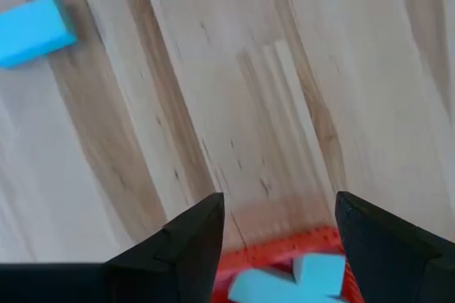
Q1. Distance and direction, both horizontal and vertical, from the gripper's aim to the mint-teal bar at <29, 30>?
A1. Left 0.170m, up 0.073m

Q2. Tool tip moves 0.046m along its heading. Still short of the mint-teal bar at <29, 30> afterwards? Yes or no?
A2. Yes

